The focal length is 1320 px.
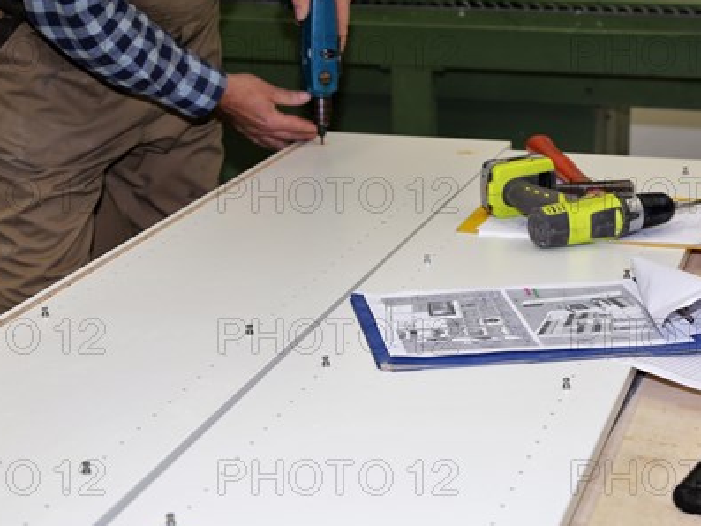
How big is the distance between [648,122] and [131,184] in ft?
8.57

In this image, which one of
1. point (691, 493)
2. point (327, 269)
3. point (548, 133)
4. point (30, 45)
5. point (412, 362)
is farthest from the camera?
point (548, 133)

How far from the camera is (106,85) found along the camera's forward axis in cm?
217

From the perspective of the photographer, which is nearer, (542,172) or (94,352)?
(94,352)

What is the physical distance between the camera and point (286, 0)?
2.50 meters

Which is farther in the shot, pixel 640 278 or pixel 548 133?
pixel 548 133

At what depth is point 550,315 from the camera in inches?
62.6

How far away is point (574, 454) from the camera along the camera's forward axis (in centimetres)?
127

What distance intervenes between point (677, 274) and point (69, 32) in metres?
0.96

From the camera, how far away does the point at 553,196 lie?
1916 millimetres

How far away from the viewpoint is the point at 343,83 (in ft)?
10.1

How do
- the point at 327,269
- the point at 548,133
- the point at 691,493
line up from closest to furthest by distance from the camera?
the point at 691,493 < the point at 327,269 < the point at 548,133

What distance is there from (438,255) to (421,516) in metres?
0.71

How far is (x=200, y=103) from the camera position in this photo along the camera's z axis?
2139 millimetres

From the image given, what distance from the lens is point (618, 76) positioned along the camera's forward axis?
2.83m

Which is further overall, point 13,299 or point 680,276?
point 13,299

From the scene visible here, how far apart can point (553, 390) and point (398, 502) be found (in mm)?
273

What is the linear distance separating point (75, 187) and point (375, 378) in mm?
937

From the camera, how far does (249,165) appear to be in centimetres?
323

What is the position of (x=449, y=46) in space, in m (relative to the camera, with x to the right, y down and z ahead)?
(0.21, -0.47, 2.86)

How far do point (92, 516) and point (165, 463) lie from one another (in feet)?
0.37

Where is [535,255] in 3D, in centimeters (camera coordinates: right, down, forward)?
(26, -1, 183)

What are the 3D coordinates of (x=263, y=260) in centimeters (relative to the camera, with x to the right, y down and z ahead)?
(-12, 0, 184)
